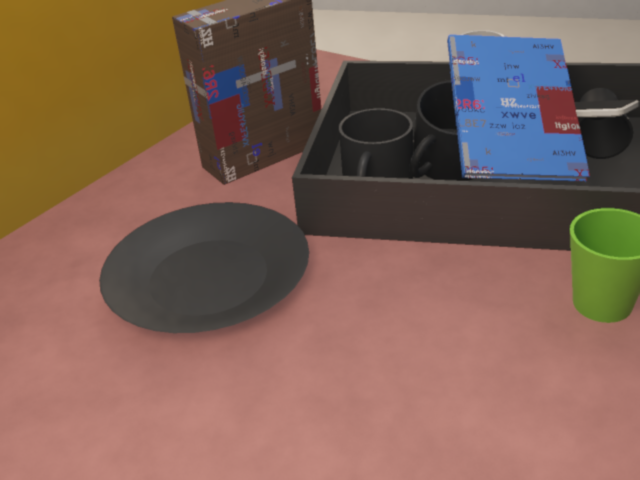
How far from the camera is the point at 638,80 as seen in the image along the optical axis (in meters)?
0.961

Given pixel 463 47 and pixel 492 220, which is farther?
pixel 463 47

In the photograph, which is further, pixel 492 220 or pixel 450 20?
pixel 450 20

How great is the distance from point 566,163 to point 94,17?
0.648 meters

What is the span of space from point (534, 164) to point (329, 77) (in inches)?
18.17

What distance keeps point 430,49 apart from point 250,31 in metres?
2.163

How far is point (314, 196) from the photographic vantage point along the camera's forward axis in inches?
31.90

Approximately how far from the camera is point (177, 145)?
1036mm

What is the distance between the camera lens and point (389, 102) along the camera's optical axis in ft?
3.446

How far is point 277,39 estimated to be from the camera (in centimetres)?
89.1

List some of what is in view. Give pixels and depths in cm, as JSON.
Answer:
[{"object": "mug", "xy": [376, 153], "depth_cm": 84.1}, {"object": "cup", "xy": [604, 130], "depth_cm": 94.8}]

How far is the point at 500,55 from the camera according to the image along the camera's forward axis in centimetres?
87.2

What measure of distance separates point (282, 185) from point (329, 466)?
1.376 ft

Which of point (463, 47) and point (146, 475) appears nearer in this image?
point (146, 475)

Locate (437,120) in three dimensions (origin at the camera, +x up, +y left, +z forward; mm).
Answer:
(145, -143, 924)

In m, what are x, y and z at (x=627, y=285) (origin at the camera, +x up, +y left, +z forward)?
(-0.040, -0.267, 0.662)

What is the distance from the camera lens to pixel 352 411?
0.637 m

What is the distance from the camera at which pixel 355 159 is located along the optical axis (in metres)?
0.855
